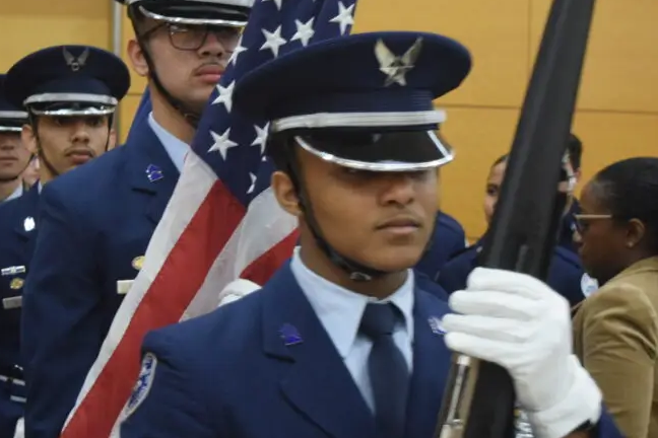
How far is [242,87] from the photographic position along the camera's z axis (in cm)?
153

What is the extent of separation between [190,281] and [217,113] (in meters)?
0.26

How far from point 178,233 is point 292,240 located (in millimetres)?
176

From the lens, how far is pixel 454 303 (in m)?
1.28

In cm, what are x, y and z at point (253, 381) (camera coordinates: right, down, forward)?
(-8, 17, 144)

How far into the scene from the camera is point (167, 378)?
1.43 metres

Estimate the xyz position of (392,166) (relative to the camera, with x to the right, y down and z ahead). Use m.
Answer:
(0.07, -0.05, 1.42)

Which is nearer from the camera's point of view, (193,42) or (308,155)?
(308,155)

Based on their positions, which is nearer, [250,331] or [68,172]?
[250,331]

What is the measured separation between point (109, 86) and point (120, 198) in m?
1.09

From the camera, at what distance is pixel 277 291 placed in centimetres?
152

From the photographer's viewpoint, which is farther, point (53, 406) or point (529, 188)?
point (53, 406)

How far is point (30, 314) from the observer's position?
222cm

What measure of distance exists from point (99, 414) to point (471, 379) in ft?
3.01

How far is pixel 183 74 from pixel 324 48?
0.81 m

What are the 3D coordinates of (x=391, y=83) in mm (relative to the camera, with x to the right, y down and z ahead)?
(67, -146, 1484)

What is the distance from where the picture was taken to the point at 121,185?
227cm

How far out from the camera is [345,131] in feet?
4.80

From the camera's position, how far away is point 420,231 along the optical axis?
1434 millimetres

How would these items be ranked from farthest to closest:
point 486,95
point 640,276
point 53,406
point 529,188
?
point 486,95 > point 640,276 > point 53,406 > point 529,188

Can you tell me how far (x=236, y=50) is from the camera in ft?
6.68

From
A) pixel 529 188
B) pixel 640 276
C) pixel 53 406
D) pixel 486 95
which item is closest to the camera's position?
pixel 529 188

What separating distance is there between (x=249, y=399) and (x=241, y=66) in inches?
28.2
